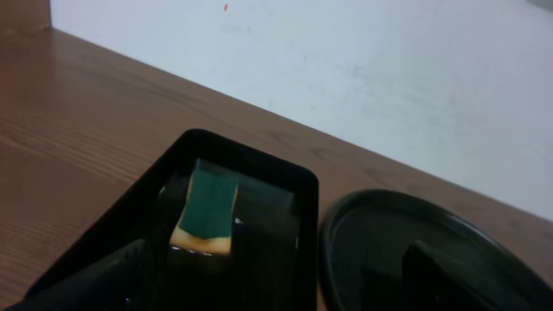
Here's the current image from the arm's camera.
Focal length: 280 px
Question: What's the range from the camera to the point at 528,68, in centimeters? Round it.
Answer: 51

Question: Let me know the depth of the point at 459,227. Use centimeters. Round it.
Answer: 46

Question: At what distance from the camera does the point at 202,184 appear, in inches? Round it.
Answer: 12

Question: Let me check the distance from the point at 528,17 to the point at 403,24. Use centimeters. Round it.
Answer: 20

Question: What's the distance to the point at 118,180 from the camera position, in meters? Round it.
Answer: 0.31

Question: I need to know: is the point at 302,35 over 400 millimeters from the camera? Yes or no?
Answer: yes

